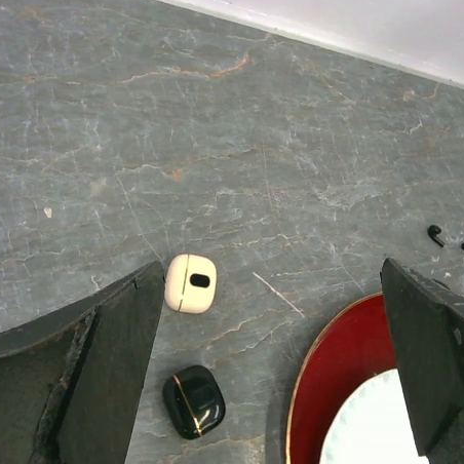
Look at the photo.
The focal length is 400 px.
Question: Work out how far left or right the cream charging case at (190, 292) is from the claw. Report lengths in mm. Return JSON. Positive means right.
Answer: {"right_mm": -75}

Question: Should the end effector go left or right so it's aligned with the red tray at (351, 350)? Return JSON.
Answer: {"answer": "right"}

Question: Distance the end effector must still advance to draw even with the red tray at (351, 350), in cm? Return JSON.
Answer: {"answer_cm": 7.6}

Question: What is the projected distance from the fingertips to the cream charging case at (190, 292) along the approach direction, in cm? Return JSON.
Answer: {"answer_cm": 9.8}

